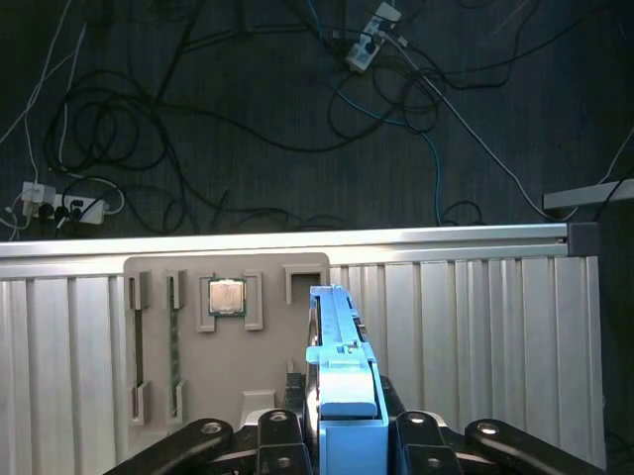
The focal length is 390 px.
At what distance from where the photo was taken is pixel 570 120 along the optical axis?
1330mm

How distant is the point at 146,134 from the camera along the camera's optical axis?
3.932 feet

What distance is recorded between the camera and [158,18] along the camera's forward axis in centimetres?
120.2

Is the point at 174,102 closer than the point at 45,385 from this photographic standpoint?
No

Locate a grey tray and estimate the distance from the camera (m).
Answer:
(229, 386), 0.397 m

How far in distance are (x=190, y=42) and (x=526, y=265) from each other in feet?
3.908

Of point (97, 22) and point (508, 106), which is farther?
point (508, 106)

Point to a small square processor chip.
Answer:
(227,296)

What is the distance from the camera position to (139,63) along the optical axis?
1.198 metres

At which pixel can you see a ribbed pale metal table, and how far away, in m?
(475, 327), 0.431 m

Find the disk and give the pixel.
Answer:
(331, 323)

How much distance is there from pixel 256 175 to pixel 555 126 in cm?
102.7

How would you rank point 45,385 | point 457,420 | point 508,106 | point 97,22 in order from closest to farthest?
point 45,385, point 457,420, point 97,22, point 508,106

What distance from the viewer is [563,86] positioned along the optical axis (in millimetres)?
1328

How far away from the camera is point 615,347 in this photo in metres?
1.326

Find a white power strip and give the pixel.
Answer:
(93, 212)

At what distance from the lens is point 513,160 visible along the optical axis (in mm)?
1312

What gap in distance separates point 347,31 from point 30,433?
1.281m

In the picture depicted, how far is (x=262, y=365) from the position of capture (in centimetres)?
40.0

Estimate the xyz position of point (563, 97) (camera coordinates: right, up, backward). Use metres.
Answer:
(0.843, 0.496, -1.328)

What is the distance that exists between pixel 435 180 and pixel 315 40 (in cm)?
59.6

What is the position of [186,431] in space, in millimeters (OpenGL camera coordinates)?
(-35, -51, -104)
